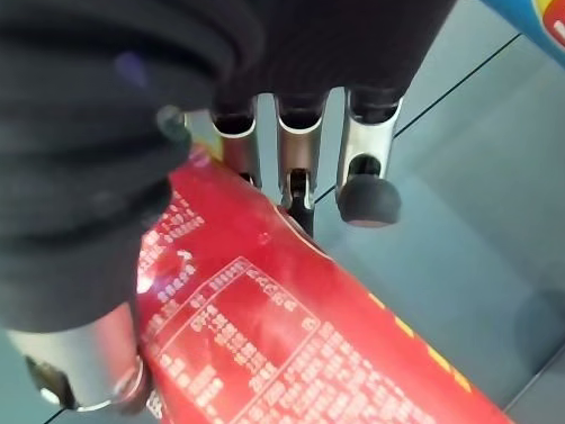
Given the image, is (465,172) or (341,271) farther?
(465,172)

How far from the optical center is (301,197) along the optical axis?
15.2 cm

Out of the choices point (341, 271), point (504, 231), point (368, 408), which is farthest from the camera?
point (504, 231)

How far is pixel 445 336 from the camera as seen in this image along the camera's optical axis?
256mm

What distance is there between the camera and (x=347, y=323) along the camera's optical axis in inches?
3.48

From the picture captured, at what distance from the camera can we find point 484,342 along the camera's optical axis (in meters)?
0.256

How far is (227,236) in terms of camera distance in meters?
0.099

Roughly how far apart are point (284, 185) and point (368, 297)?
0.069 metres

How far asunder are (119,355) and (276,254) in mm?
45

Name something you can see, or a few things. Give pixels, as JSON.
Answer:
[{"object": "can", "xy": [306, 390]}]

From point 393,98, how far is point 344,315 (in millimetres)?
66

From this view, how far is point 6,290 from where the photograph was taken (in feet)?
0.166

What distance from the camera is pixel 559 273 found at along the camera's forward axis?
27.3 cm

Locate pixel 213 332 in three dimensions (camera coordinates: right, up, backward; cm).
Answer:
(-1.7, -2.9, -8.4)

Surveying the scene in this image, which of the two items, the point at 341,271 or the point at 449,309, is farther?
the point at 449,309

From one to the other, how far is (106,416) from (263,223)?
0.222 m

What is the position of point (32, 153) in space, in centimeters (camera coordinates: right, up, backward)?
(-3.0, 0.7, -4.2)

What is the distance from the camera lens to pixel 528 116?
0.312 m
